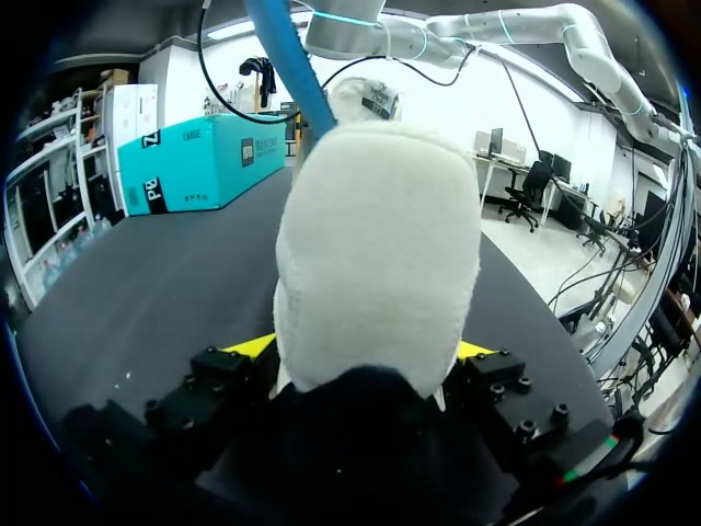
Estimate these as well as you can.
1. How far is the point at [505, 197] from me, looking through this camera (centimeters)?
297.8 centimeters
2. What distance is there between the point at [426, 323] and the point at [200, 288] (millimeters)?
188 millimeters
